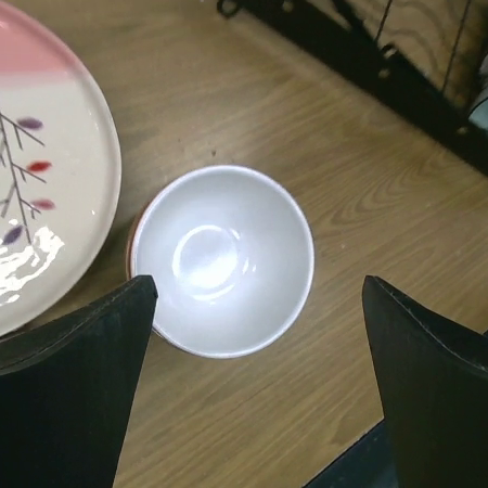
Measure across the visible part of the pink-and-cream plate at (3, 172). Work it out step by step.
Physical span ≈ 18.3 cm
Opposite edges: (23, 14), (23, 324)
Apparent span = 324 - 14 = 310 px
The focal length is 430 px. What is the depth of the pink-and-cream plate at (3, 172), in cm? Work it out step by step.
Depth = focal length × physical span / apparent span = 430 × 18.3 / 310 = 25.4 cm
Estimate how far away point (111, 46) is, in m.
0.32
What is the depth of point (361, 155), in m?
0.41
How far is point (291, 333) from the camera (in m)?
0.36
